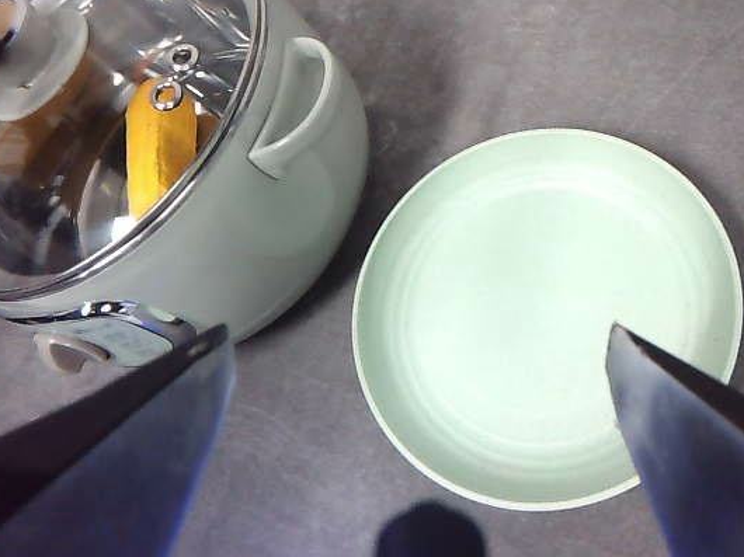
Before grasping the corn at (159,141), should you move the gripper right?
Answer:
no
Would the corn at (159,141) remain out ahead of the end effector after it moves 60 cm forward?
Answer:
no
